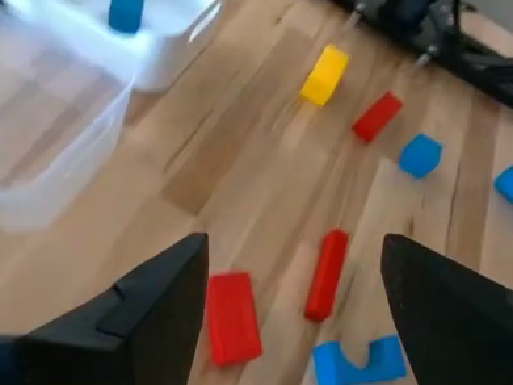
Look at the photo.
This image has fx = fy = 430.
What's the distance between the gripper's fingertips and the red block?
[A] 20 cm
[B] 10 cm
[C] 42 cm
[A]
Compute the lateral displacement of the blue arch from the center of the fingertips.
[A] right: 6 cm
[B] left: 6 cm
[A]
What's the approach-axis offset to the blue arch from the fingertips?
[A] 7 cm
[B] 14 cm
[B]
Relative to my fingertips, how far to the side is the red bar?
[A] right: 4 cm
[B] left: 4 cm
[A]
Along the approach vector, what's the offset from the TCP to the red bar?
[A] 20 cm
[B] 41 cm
[A]
